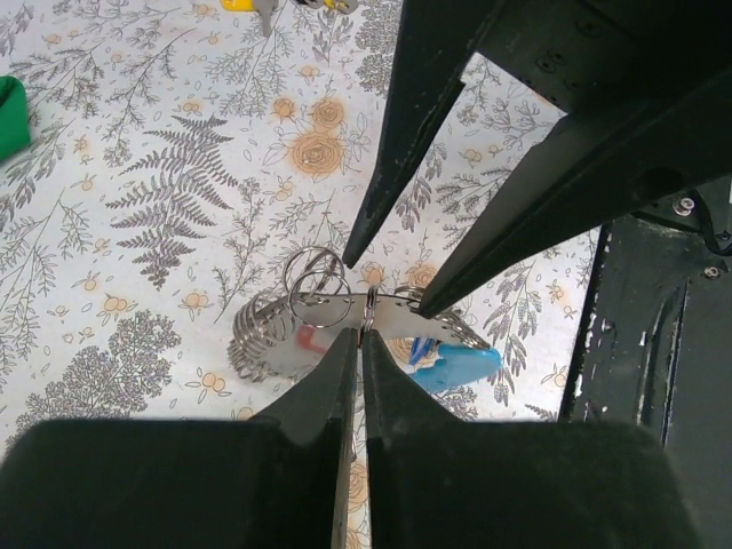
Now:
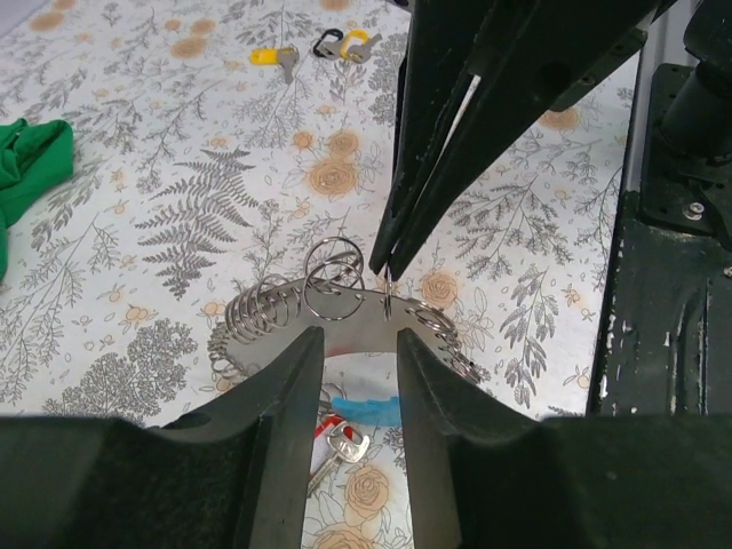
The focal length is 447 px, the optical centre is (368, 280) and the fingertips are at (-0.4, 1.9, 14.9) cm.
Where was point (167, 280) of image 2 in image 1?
[145, 268]
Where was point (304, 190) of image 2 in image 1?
[287, 168]
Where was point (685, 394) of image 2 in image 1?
[653, 393]
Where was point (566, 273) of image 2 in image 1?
[552, 268]
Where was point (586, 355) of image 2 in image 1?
[564, 353]
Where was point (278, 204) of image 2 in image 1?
[259, 183]
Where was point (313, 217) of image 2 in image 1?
[297, 200]
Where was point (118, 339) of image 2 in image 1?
[98, 331]
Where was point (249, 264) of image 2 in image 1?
[231, 252]
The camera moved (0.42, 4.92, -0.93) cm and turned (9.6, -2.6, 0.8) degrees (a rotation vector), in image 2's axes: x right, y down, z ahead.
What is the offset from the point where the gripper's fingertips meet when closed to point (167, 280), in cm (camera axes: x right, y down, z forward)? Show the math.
Same point in image 1: (145, 268)
Lens distortion: small
With the camera's turn undone = (145, 268) rotated by (-9.6, 2.6, -0.8) degrees = (168, 346)
Shift in y = 346 - 280 = 66 px
Pixels from centre = 346 - 280 = 66 px
Depth = (focal length * move down - pixels from centre * move ahead) / shift = (447 * 4.92 - 66 * (-0.93)) / 66 = (2199.24 - (-61.38)) / 66 = 2260.62 / 66 = 34.3 cm
Right of the camera = (x - centre x) * depth / focal length = (167 - 368) * 34.3 / 447 = -15.4 cm
Down from the camera = (y - centre y) * depth / focal length = (280 - 280) * 34.3 / 447 = 0.0 cm
From the fingertips = (right, down, depth) - fingertips = (-15.4, 0.0, 34.3) - (-0.4, 1.9, 14.9) = (-15.0, -1.9, 19.4) cm
Between the fingers? no
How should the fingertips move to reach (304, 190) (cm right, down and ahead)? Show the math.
Same point in image 1: (287, 168)
Lens distortion: small
With the camera's turn undone = (287, 168) rotated by (-9.6, 2.6, -0.8) degrees = (309, 247)
Shift in y = 247 - 190 = 57 px
Pixels from centre = 247 - 280 = -33 px
Depth = (focal length * move down - pixels from centre * move ahead) / shift = (447 * 4.92 - (-33) * (-0.93)) / 57 = (2199.24 - 30.69) / 57 = 2168.55 / 57 = 38.0 cm
Right of the camera = (x - centre x) * depth / focal length = (304 - 368) * 38.0 / 447 = -5.4 cm
Down from the camera = (y - centre y) * depth / focal length = (190 - 280) * 38.0 / 447 = -7.7 cm
From the fingertips = (right, down, depth) - fingertips = (-5.4, -7.7, 38.0) - (-0.4, 1.9, 14.9) = (-5.0, -9.6, 23.1) cm
Between the fingers? no
